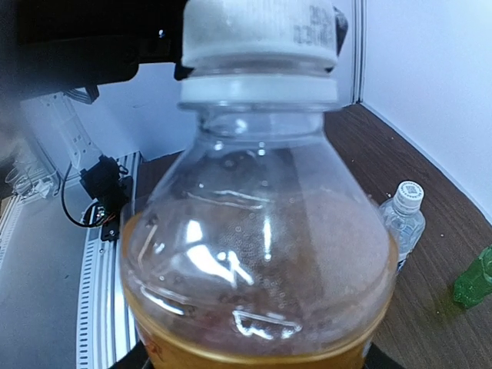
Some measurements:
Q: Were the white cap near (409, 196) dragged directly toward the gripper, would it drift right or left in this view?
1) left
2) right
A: 1)
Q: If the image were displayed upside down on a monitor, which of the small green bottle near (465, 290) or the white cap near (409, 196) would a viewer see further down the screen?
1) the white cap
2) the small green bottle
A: 1)
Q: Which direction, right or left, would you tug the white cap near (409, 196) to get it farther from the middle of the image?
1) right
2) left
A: 1)
